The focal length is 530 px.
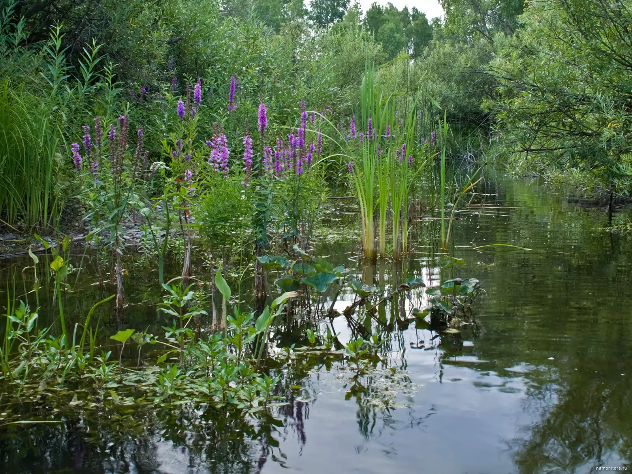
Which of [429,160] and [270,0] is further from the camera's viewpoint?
[270,0]

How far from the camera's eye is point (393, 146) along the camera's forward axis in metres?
5.21

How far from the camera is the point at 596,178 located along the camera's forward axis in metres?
6.50

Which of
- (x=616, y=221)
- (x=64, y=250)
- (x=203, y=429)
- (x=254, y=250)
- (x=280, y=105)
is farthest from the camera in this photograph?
(x=280, y=105)

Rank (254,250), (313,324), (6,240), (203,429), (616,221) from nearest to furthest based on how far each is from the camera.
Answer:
(203,429) < (313,324) < (254,250) < (6,240) < (616,221)

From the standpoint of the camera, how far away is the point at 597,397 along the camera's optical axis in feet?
7.16

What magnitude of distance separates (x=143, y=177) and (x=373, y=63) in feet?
10.8

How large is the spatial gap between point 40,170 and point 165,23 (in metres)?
4.73

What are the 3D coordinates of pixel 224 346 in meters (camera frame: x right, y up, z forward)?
(-0.42, -0.51, 2.45)

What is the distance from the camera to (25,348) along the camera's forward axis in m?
2.68

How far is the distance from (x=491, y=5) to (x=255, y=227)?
26.5 meters

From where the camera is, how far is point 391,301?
3.69 metres

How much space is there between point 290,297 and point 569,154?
170 inches

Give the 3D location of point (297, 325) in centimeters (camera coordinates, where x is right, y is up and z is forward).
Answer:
(-11, -55, 327)

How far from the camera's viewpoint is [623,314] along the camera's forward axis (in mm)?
3197

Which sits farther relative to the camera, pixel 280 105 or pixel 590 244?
pixel 280 105

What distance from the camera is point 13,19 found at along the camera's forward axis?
6.75m

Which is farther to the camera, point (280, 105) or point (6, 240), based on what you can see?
point (280, 105)

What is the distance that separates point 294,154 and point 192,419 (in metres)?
2.29

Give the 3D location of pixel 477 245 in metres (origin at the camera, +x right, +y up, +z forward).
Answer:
(1.67, -0.08, 5.47)

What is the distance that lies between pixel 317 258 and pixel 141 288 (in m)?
1.38

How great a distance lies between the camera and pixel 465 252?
5148 millimetres

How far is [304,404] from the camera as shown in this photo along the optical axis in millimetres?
2213
